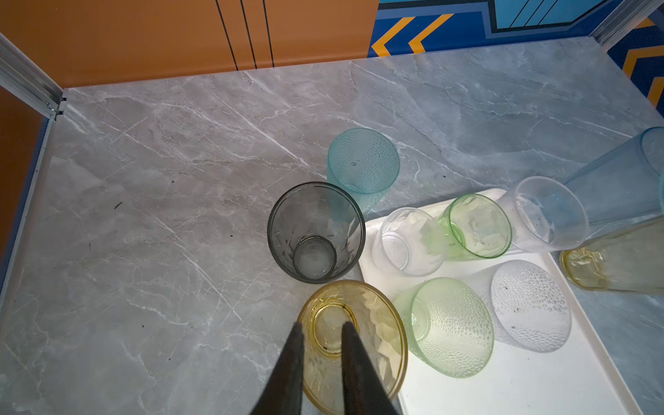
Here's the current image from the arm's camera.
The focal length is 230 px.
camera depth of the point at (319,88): 44.3 centimeters
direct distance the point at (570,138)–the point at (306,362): 57.9 centimeters
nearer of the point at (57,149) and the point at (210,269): The point at (210,269)
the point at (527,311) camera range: 22.0 centimeters
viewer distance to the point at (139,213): 33.8 centimeters
